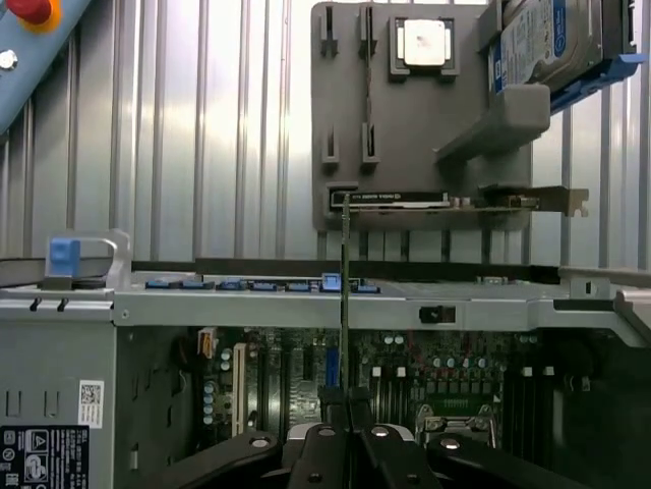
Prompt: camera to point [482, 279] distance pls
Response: 36.2 centimeters

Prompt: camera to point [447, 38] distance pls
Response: 37.1 centimeters

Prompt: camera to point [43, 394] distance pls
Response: 21.2 centimeters

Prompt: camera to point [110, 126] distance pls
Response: 37.6 centimeters

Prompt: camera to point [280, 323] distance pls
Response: 21.2 centimeters

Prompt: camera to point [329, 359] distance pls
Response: 35.8 centimeters

